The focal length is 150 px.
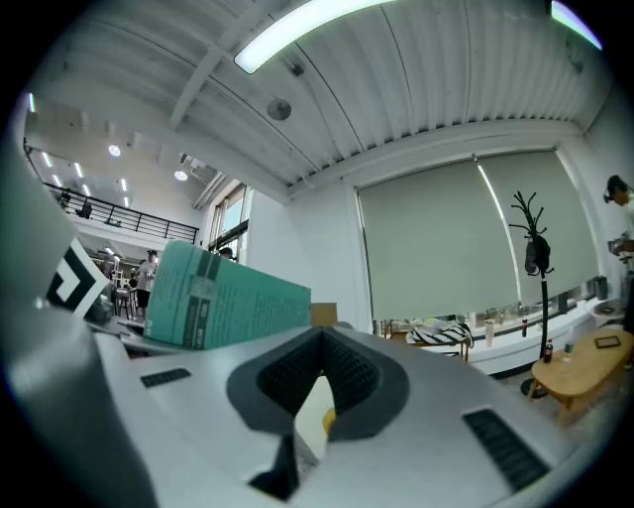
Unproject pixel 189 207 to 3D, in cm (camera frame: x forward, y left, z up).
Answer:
(528.5, 593.1, 214.5)

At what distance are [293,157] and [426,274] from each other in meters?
2.278

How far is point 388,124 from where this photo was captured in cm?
140.2

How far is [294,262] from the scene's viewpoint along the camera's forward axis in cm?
222.5

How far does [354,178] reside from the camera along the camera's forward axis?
6.435ft

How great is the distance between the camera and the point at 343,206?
1954mm

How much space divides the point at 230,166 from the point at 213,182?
4465mm

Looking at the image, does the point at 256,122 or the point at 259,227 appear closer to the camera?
the point at 256,122

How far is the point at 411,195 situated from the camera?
5.502 feet

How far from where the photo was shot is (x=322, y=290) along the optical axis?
189.9 cm

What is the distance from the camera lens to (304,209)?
2312 mm

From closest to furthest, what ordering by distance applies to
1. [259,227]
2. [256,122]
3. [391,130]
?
[256,122] → [391,130] → [259,227]

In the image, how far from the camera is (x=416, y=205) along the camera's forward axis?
1631 millimetres

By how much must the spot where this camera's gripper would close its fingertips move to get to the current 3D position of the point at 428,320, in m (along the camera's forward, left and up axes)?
(1.017, -0.975, -0.540)

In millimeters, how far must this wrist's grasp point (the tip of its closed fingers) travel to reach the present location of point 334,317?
1777

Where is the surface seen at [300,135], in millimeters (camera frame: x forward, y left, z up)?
(1541, 256, 1474)

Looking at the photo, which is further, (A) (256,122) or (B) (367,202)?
(B) (367,202)

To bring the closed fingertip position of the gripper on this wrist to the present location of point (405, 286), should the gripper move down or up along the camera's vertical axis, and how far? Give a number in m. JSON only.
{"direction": "down", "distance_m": 0.302}

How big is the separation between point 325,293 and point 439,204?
1.792m

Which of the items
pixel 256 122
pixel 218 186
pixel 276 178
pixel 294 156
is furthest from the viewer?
pixel 218 186

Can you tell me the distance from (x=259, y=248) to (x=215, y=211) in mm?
4629

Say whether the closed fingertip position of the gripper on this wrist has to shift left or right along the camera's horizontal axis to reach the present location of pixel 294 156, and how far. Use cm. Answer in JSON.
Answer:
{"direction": "left", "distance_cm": 36.9}

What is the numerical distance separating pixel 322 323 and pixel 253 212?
278.1 cm

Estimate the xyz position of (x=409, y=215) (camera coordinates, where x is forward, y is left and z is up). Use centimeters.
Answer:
(166.9, -109.3, 49.3)

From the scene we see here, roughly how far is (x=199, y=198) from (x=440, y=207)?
7917 millimetres

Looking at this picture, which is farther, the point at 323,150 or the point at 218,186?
the point at 218,186

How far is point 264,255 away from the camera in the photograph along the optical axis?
264.5 cm
